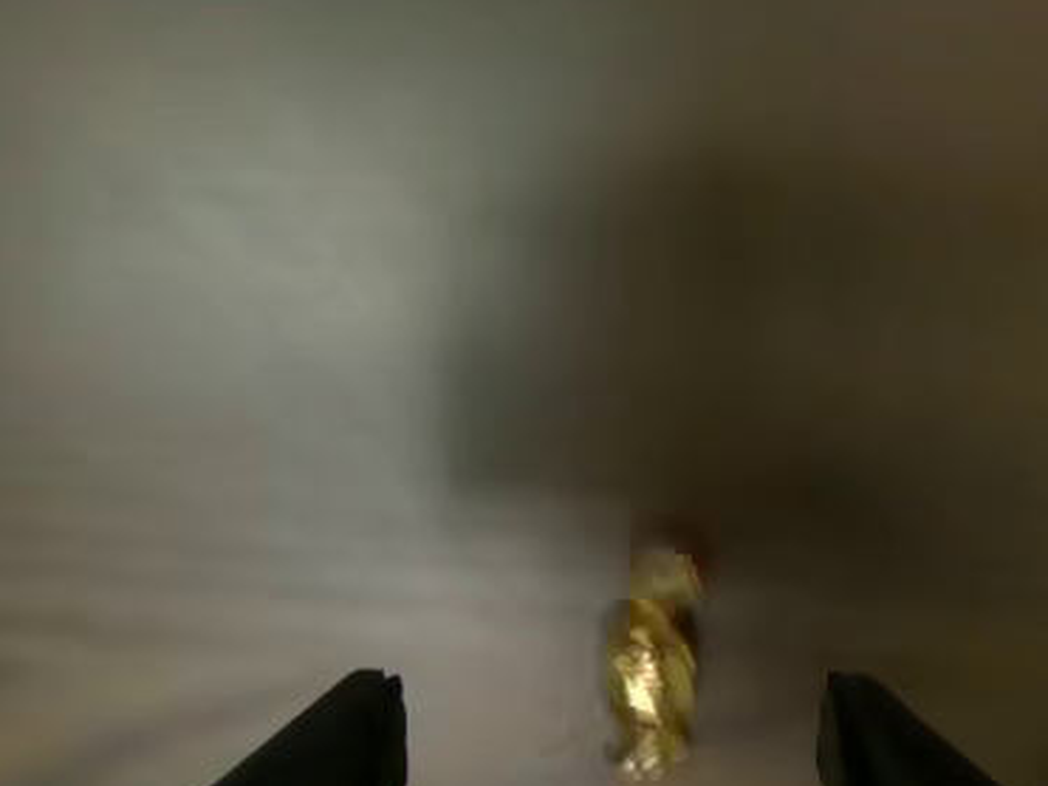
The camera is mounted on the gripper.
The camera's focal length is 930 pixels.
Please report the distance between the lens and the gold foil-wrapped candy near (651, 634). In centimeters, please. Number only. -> 18.9
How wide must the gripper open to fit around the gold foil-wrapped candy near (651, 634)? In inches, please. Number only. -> 0.7
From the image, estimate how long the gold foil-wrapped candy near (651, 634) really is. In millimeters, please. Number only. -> 53
